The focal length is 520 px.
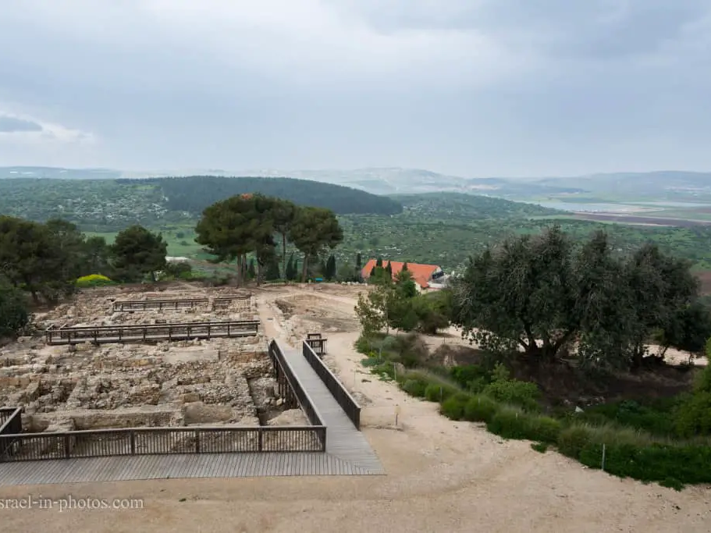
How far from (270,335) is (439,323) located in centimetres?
1094

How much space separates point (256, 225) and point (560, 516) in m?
35.4

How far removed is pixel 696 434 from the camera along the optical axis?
15.8 meters

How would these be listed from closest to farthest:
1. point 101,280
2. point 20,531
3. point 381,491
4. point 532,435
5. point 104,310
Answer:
point 20,531, point 381,491, point 532,435, point 104,310, point 101,280

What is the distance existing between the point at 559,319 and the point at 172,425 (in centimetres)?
1697

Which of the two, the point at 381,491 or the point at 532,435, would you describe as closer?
the point at 381,491

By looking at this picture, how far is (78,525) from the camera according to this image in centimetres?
1001

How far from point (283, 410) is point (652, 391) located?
696 inches

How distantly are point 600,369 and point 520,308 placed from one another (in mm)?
4311

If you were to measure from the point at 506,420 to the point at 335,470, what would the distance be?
19.0 feet

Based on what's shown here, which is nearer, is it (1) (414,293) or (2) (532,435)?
(2) (532,435)

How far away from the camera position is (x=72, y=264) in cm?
4107

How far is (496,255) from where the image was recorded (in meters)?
25.7

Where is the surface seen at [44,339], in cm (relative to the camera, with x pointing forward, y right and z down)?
(2638, -1579, 370)

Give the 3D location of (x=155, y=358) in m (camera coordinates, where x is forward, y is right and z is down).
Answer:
(22.78, -8.79, 4.05)

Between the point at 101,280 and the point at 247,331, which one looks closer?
the point at 247,331

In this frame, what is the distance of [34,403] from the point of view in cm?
1742

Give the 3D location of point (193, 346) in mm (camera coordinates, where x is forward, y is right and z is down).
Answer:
(25098, -7831, 3902)

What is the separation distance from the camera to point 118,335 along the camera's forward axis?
26.0 meters

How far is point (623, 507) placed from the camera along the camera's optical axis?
11255mm

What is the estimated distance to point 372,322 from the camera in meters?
27.0

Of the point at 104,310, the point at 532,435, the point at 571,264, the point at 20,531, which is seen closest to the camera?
the point at 20,531

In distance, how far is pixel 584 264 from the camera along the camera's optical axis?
23.8m
